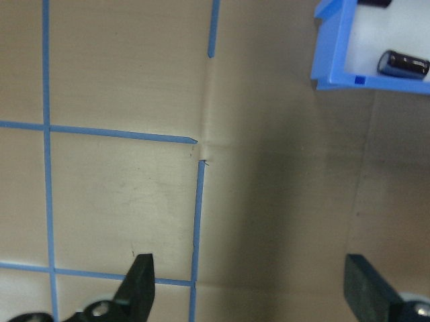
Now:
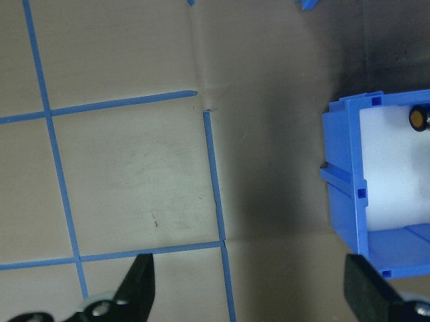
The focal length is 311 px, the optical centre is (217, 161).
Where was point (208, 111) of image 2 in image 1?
[204, 161]
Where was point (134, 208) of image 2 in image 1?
[114, 235]
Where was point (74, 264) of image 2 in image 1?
[48, 274]
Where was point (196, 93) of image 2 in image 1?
[196, 142]
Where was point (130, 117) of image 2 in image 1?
[128, 150]
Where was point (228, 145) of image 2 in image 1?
[216, 196]
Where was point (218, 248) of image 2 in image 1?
[188, 287]
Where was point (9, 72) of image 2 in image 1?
[15, 79]
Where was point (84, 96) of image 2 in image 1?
[86, 120]
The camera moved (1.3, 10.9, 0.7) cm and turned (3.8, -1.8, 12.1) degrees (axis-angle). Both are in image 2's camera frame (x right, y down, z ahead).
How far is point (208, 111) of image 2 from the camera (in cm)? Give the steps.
Match in image 1: (204, 161)
Lens distortion: small
Corrected for the turn = (204, 161) rotated by (-3.8, 1.8, -12.1) degrees = (216, 183)
Parallax in y = 183 - 111 = 72 px
Pixels from centre = 183 - 161 = 22 px
Depth = (focal length · move down - pixels from centre · move ahead) / parallax = (311 · 10.9 - 22 · 0.7) / 72 = (3389.9 - 15.4) / 72 = 3374.5 / 72 = 46.9 cm
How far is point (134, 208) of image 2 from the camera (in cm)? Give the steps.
Match in image 1: (114, 235)
Lens distortion: small
Corrected for the turn = (114, 235) rotated by (-3.8, 1.8, -12.1) degrees = (143, 276)
Parallax in y = 276 - 208 = 68 px
Pixels from centre = 276 - 161 = 115 px
Depth = (focal length · move down - pixels from centre · move ahead) / parallax = (311 · 10.9 - 115 · 0.7) / 68 = (3389.9 - 80.5) / 68 = 3309.4 / 68 = 48.7 cm
